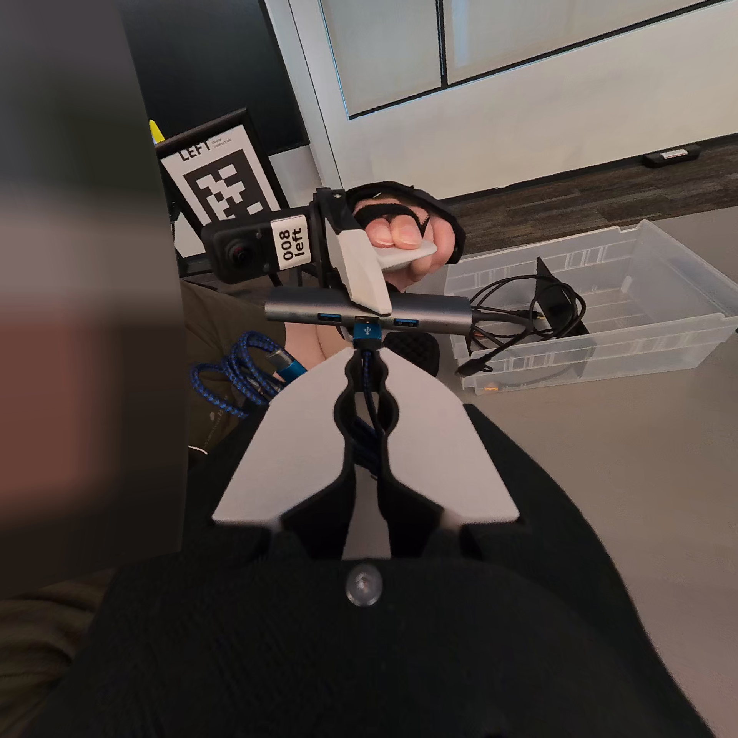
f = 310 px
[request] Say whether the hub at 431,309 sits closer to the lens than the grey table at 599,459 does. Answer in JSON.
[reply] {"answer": true}
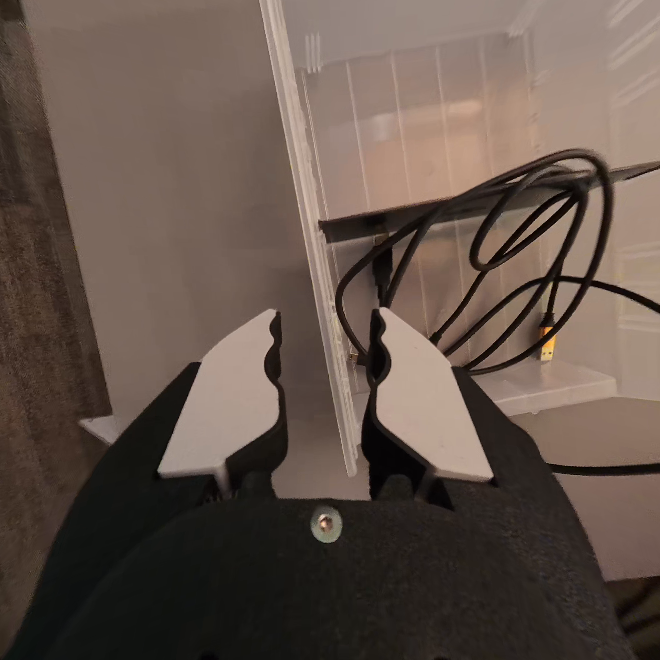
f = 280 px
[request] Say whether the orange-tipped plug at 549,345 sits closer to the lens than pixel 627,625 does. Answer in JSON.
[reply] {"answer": true}
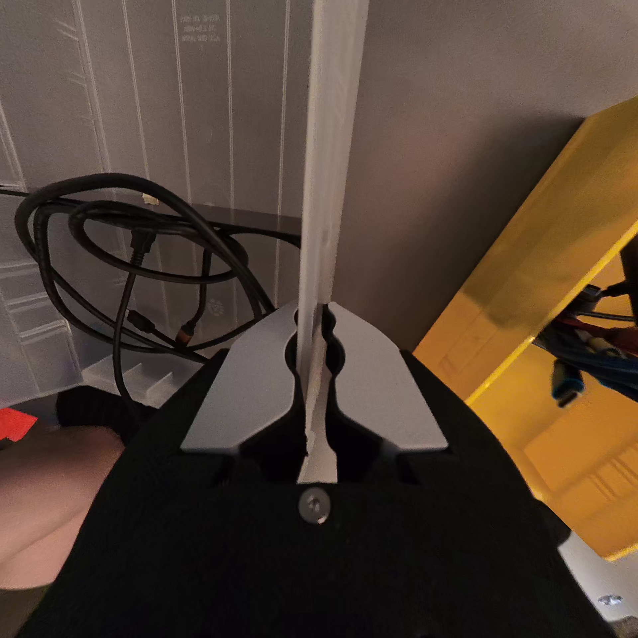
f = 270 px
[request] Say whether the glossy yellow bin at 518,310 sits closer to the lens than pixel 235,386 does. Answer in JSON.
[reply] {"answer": false}
